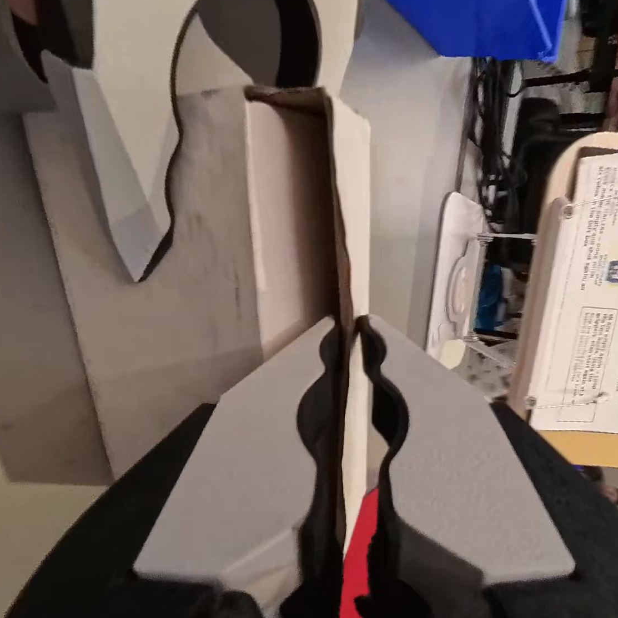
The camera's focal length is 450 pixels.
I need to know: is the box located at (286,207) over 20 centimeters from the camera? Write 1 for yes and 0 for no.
0
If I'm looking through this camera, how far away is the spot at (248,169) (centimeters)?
11.7
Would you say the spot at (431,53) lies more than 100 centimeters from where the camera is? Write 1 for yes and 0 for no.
0
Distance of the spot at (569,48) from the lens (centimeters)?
369.3
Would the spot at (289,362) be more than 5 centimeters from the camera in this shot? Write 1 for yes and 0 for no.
1
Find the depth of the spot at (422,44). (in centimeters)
41.7
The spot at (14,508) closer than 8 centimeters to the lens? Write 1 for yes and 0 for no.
0
